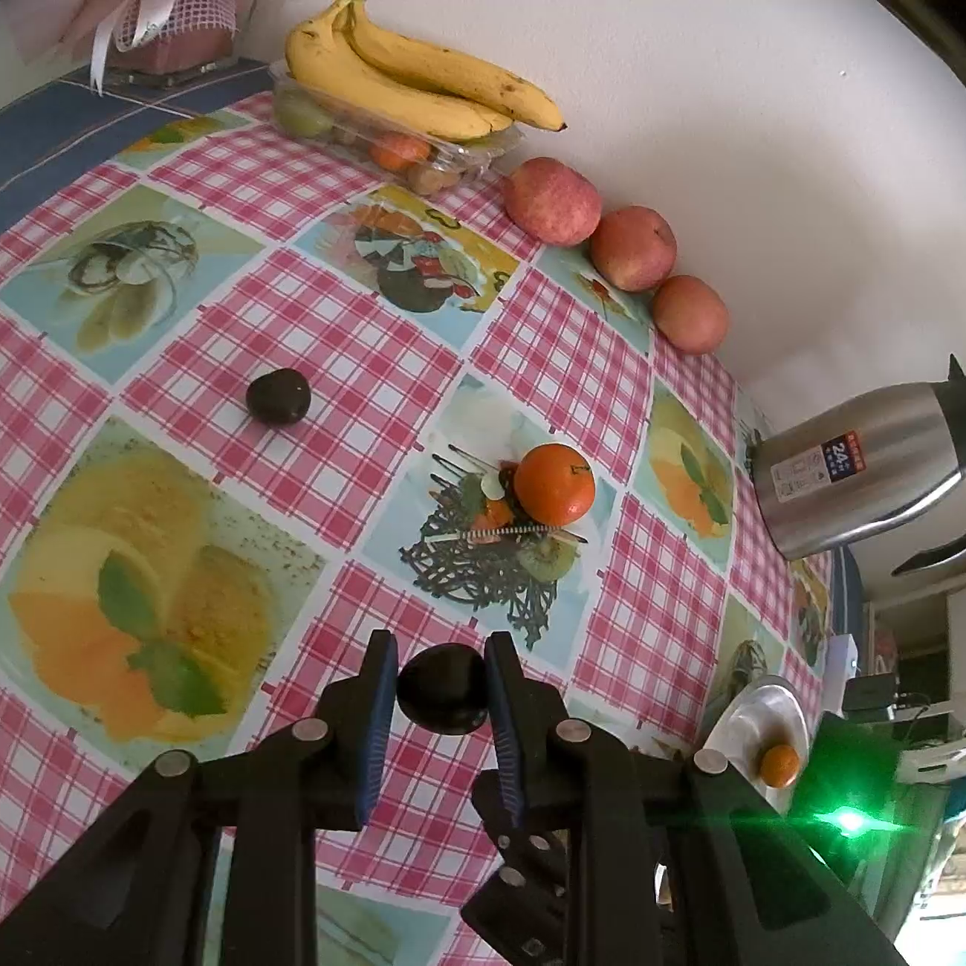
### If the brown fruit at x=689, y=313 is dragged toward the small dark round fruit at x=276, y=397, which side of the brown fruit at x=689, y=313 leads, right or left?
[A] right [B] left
B

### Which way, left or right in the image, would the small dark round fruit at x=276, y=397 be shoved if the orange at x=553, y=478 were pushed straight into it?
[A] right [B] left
B

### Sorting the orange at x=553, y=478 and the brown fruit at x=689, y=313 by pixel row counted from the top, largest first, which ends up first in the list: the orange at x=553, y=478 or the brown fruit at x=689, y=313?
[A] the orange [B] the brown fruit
A

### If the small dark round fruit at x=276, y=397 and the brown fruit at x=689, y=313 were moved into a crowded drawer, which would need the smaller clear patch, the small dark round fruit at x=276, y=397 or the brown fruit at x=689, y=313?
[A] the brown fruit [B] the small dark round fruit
B

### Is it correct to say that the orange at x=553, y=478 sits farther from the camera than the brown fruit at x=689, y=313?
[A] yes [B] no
B

